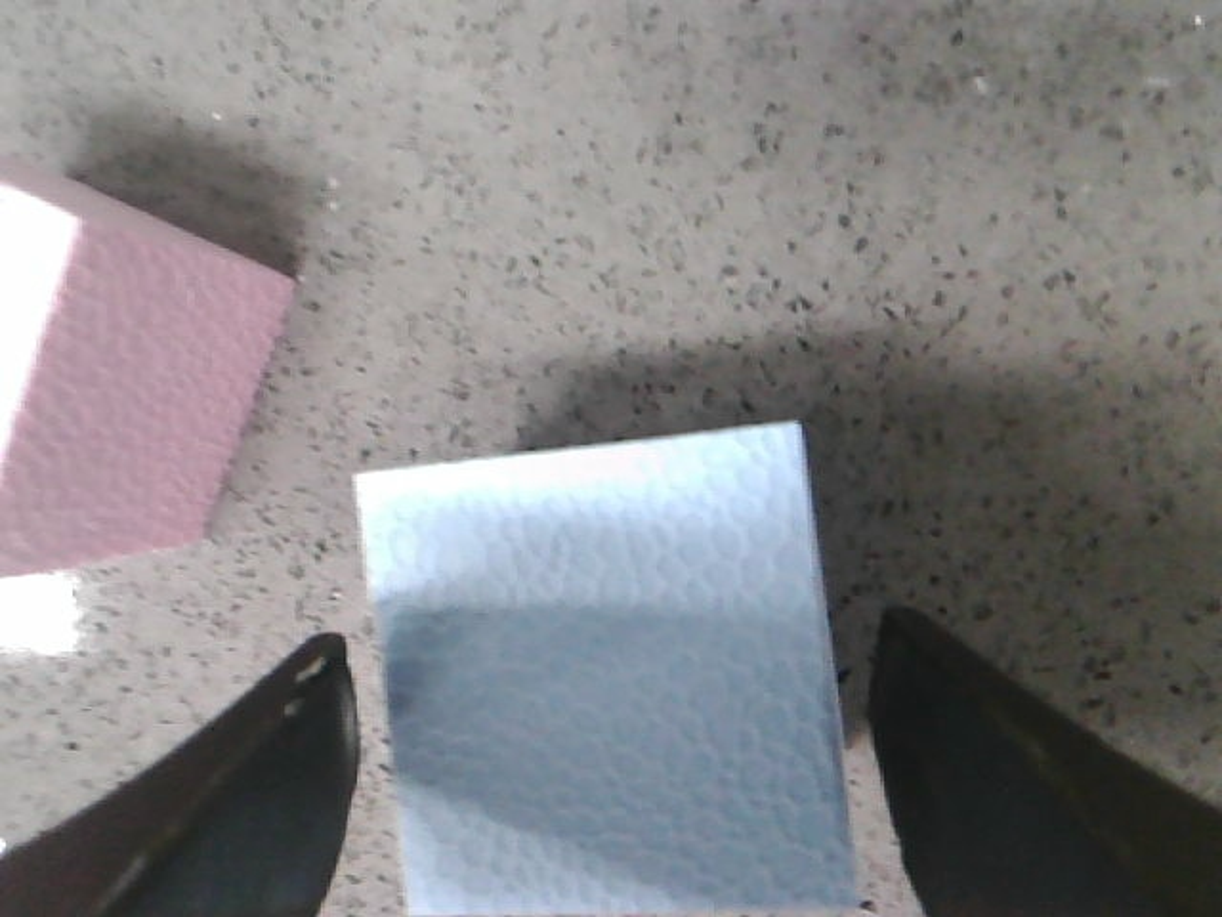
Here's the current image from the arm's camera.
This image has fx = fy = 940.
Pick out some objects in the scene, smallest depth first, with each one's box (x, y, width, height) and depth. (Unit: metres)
light blue block: [357, 424, 498, 493], 0.120 m
pink block: [0, 159, 294, 416], 0.157 m

